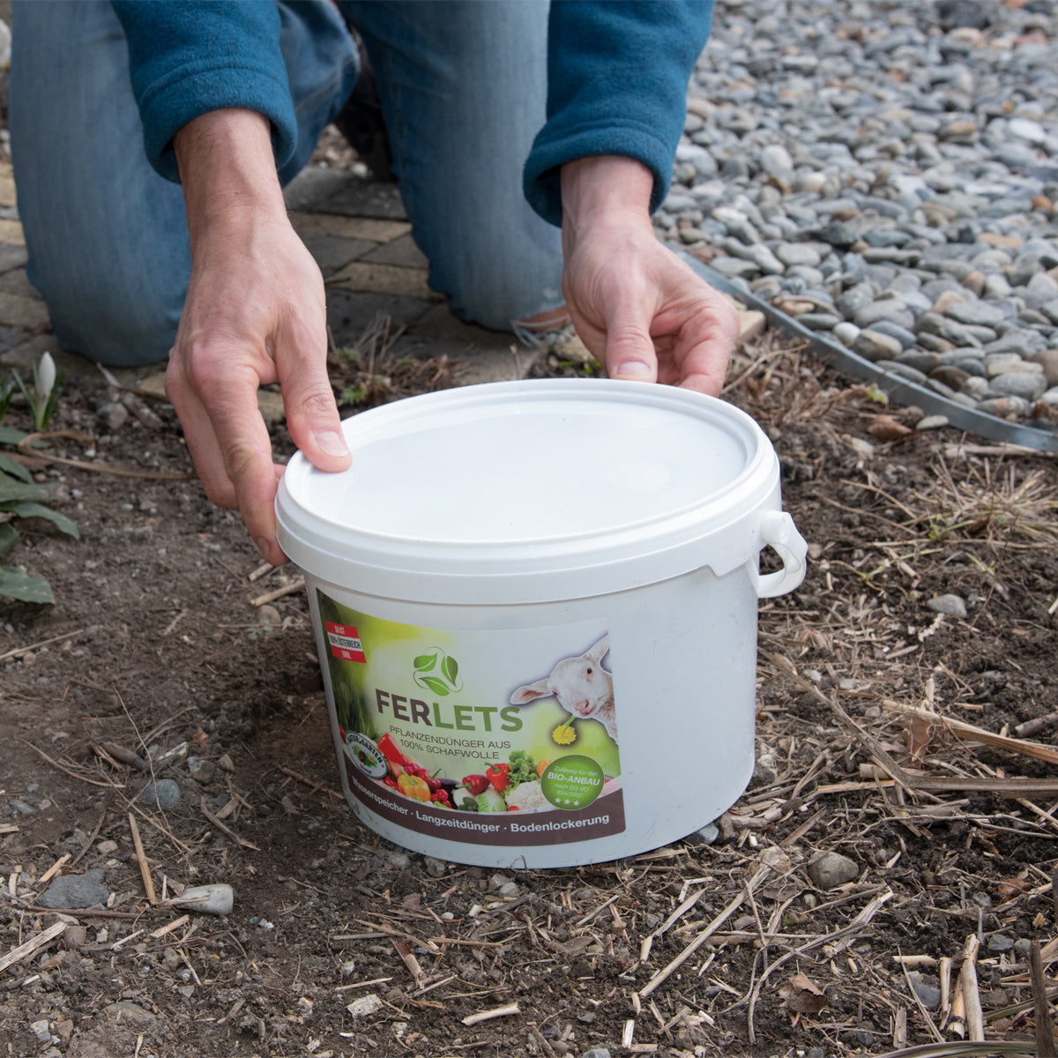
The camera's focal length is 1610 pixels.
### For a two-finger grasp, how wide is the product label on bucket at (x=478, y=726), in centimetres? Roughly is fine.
roughly 15 centimetres

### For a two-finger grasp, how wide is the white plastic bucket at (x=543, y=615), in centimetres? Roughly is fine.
roughly 25 centimetres

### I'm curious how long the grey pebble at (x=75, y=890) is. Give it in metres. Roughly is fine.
roughly 0.04 metres

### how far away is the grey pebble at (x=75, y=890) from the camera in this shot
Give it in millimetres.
roughly 824 millimetres

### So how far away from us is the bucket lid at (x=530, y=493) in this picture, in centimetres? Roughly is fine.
roughly 80 centimetres

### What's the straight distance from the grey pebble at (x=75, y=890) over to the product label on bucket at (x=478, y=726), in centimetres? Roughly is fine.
roughly 23 centimetres

